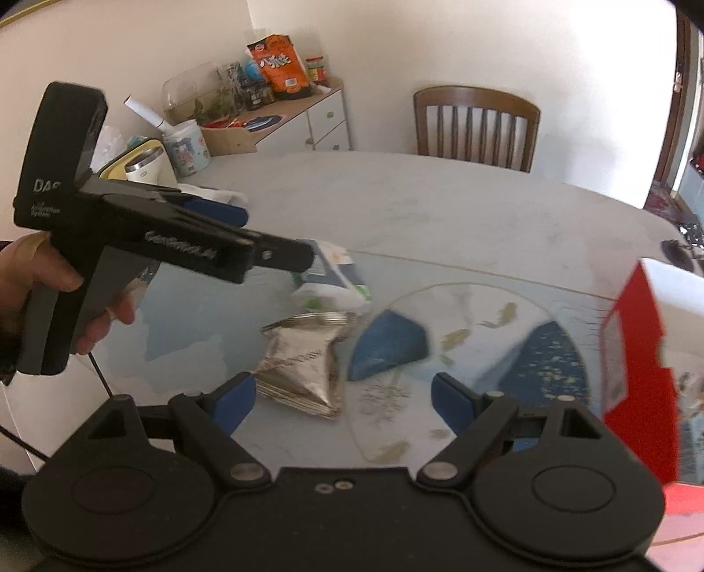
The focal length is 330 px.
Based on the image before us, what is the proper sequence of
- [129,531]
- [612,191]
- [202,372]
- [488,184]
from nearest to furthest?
[129,531]
[202,372]
[488,184]
[612,191]

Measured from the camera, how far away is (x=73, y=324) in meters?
0.15

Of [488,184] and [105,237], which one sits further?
[488,184]

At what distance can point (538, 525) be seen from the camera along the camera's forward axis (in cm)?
3.6

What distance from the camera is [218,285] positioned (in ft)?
1.39

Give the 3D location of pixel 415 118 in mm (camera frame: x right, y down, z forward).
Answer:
(252, -662, 1033)

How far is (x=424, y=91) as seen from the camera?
37.07 inches

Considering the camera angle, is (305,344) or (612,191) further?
(612,191)

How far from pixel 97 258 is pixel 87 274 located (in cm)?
1.4

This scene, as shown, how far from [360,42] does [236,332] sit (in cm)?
113.7

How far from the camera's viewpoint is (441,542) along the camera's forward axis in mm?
37

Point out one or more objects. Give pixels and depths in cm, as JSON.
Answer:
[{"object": "patterned mat", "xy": [467, 335], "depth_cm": 32.2}, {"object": "silver foil pouch", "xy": [308, 365], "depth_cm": 28.3}, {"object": "sideboard", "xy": [286, 120], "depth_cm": 82.3}, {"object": "packet", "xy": [335, 282], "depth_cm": 32.0}]

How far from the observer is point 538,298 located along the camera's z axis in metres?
0.34

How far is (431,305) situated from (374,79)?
1.07 meters

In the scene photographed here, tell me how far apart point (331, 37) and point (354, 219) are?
0.97 meters

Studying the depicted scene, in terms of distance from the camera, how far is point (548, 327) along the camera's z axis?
0.31 m

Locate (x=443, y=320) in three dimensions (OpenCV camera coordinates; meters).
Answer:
(0.104, 0.019, 0.338)

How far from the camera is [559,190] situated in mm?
477
